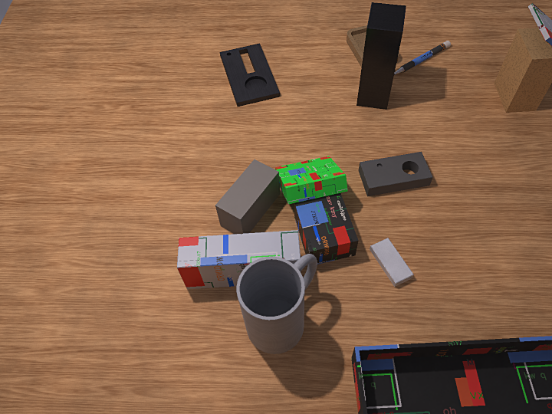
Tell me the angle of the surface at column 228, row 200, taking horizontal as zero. About 0 degrees
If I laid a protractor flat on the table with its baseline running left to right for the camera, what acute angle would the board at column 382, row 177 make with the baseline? About 10 degrees
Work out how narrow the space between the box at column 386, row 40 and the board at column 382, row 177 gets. About 3.9 in
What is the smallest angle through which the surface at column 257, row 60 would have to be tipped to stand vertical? About 90 degrees
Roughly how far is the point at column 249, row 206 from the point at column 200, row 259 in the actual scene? About 3.6 in
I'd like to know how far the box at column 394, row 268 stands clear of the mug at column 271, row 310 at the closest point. About 3.5 in
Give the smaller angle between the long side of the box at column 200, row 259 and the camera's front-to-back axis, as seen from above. About 89 degrees
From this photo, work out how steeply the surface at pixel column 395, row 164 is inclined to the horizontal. About 0 degrees
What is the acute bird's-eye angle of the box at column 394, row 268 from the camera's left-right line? About 64 degrees
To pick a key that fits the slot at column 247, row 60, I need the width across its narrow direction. About 0.6 in
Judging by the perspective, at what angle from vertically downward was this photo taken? About 33 degrees
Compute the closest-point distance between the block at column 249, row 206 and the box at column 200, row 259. About 1.0 in
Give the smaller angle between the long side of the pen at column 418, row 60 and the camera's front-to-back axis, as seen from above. About 59 degrees
